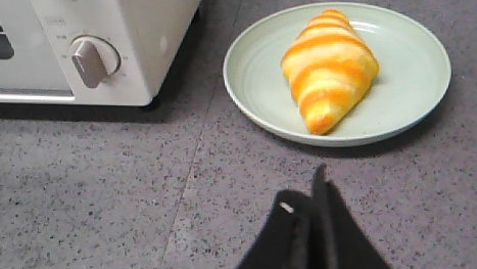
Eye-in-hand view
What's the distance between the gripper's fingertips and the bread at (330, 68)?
29.6 centimetres.
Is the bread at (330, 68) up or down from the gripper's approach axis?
Down.
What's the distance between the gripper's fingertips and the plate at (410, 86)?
34.0 centimetres.
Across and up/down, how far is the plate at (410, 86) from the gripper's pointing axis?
9.2 centimetres to the right and 8.2 centimetres down.
